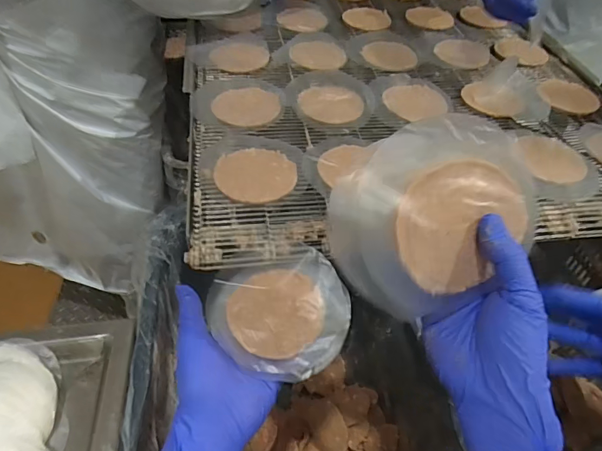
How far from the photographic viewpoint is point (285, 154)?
1.563ft

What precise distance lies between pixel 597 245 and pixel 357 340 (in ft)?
1.38

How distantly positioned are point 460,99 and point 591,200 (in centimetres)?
22.0

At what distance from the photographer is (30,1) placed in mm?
575

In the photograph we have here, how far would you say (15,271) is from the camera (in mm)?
1649

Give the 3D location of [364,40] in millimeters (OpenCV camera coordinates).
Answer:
(105, -307, 689)

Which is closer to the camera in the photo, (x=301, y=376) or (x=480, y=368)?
(x=480, y=368)

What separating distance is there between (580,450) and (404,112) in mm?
589

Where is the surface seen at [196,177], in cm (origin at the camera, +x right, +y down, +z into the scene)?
(-11.3, -5.3, 45.1)

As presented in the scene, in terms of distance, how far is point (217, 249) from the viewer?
0.40m

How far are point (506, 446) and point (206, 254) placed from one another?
0.898 ft

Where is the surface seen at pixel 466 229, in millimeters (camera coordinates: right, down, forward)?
(103, 2, 260)

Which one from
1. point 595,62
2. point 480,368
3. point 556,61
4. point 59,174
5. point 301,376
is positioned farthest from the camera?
point 595,62

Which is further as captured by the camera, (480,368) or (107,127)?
(107,127)

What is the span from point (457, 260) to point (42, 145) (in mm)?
730

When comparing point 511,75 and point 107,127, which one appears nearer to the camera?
point 511,75

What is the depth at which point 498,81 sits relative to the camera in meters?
0.59

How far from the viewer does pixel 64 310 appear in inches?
46.51

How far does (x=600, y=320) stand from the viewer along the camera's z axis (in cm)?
36.2

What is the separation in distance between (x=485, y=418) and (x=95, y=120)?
0.71m

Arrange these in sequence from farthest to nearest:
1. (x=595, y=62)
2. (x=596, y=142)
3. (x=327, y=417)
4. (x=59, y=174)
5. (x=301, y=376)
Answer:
(x=595, y=62)
(x=59, y=174)
(x=327, y=417)
(x=596, y=142)
(x=301, y=376)

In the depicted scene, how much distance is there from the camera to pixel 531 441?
0.23 m

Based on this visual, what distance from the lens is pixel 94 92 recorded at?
0.67 metres
